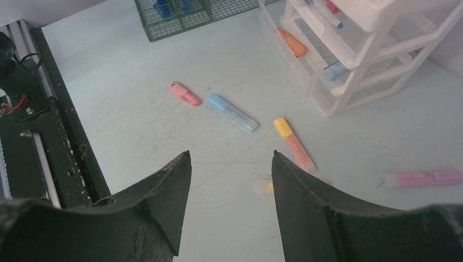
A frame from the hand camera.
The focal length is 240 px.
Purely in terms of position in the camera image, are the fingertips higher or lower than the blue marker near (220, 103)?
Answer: lower
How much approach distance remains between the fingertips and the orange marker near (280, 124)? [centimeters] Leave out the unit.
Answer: 20.8
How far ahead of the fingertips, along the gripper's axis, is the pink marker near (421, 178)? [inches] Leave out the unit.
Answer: 3.8
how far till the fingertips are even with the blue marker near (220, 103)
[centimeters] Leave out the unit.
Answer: 26.1
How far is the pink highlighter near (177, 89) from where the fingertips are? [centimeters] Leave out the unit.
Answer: 39.2
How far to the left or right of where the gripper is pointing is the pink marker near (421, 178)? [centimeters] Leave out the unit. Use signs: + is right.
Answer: 30.8
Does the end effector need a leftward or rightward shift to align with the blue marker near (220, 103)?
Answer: left
